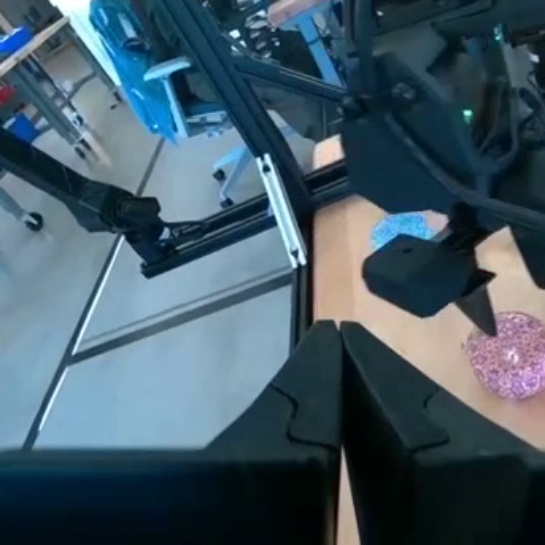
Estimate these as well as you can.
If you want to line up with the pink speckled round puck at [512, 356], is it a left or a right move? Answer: right
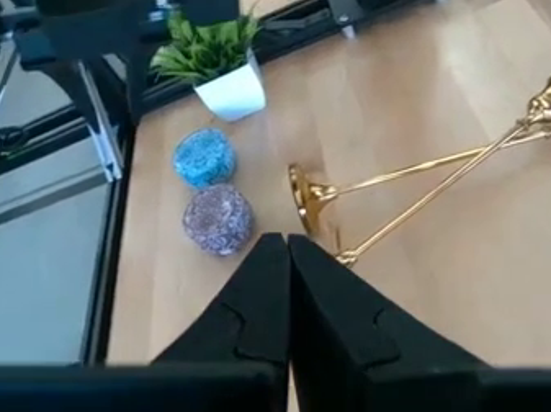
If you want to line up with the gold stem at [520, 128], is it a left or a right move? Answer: right
